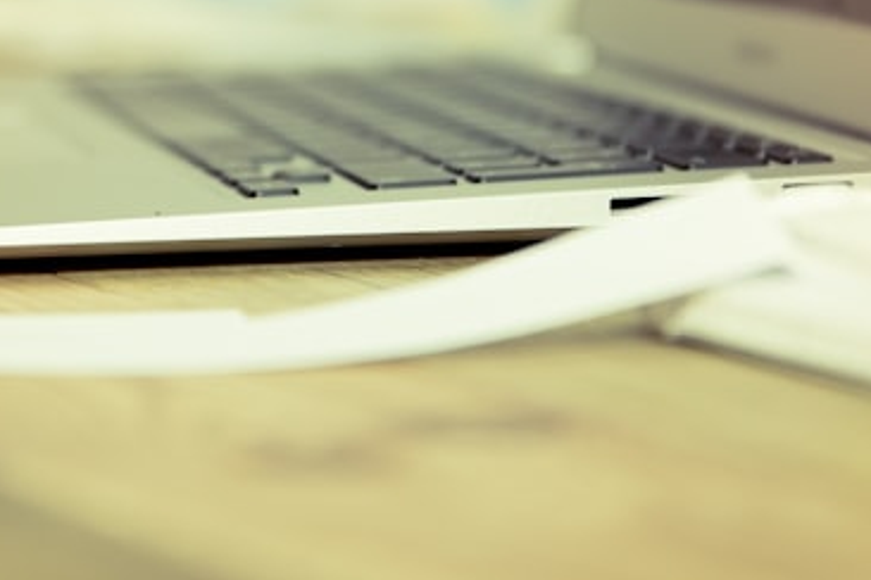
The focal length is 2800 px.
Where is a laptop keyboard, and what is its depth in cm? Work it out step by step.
Position in the image: (415, 127)
Opposite edges: (86, 91), (822, 155)
Apparent size = sqrt((822 - 86)**2 + (155 - 91)**2) = 739 px
Physical size ~ 16.4 cm
Distance = focal length * physical size / apparent size = 2800 * 16.4 / 739 = 62.1 cm
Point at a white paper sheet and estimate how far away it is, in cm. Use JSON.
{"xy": [79, 348], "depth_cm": 48.5}
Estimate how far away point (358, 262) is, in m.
0.55
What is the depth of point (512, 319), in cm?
49.4
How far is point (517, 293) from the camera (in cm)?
50.1
